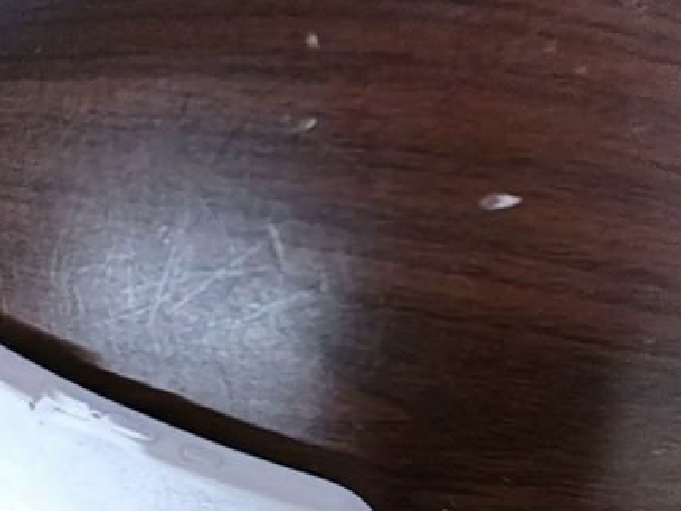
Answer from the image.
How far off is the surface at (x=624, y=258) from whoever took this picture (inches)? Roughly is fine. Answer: 3
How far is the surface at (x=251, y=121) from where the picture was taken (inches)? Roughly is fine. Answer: 3
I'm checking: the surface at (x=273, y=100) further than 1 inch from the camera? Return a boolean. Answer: True
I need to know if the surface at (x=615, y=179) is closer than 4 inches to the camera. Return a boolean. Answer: True
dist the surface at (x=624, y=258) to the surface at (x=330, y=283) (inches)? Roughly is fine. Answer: 2
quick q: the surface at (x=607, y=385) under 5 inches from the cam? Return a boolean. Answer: True
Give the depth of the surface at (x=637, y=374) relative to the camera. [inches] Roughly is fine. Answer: 3
